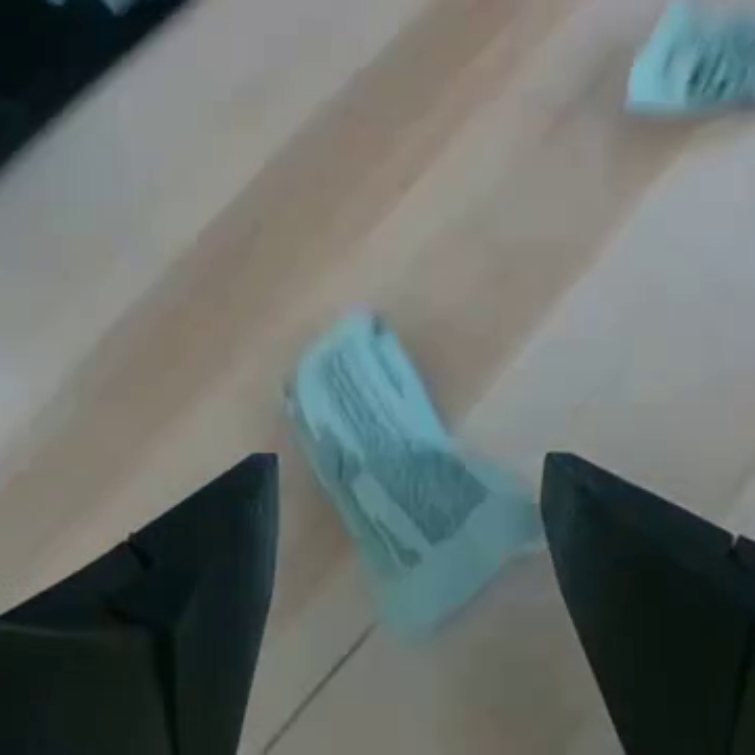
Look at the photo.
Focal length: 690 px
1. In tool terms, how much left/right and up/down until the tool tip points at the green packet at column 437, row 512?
2 millimetres right; 7 millimetres down
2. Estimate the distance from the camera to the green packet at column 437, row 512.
115 millimetres
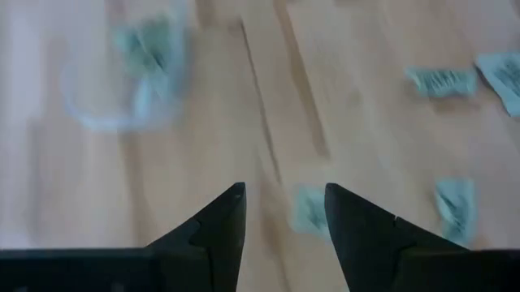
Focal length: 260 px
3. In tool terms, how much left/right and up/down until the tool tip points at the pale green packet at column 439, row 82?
128 millimetres right; 35 millimetres up
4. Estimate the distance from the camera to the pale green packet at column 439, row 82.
203 millimetres
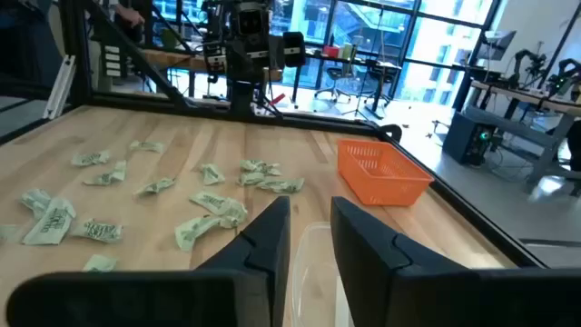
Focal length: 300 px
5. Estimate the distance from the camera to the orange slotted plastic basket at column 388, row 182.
432 millimetres
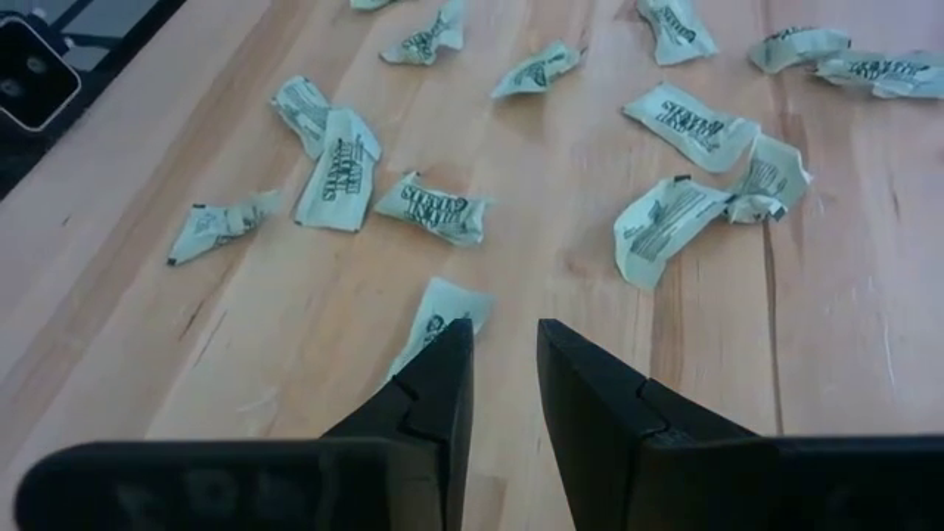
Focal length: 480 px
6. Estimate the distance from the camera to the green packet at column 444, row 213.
208 millimetres
